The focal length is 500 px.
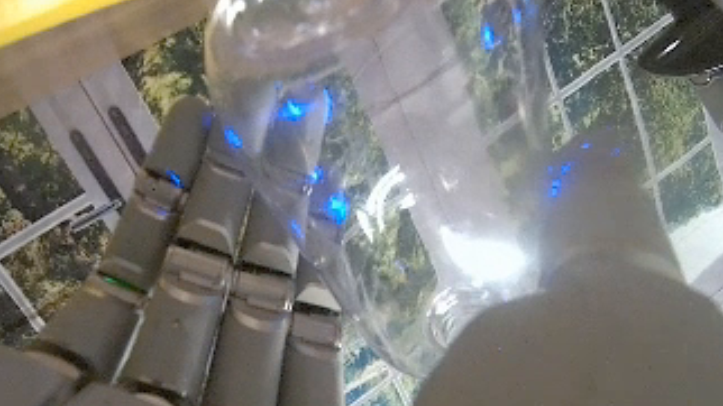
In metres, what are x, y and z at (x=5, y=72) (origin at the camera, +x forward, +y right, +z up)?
(0.355, -0.252, 0.083)

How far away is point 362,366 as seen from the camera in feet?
2.206

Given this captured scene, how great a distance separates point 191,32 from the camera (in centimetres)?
56.3

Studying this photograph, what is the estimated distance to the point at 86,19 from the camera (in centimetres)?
34.4

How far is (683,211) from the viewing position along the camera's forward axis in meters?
0.888

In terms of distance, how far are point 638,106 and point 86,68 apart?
762mm

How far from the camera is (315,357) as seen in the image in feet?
0.376

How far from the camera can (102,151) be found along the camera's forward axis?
1.730 feet

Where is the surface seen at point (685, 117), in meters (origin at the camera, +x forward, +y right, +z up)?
(0.874, 0.504, 0.113)

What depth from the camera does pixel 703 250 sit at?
918mm

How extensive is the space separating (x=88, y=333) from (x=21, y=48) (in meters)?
0.307

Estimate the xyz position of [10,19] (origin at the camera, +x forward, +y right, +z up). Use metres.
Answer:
(0.178, -0.123, 0.058)

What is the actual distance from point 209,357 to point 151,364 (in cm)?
1.3

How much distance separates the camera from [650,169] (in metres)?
0.852

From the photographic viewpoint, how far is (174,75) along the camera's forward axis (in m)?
0.556
